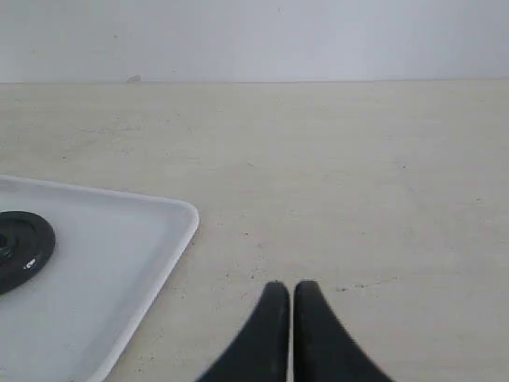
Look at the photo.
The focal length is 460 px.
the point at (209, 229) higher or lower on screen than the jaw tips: Higher
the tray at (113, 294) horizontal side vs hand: Left
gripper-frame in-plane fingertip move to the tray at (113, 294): 13 centimeters left; 12 centimeters down
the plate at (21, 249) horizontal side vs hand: Left
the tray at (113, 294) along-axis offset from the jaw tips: 20 centimeters
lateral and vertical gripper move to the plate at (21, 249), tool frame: 21 centimeters left; 10 centimeters down
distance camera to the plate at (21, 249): 36 centimeters
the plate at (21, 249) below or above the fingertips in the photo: Above
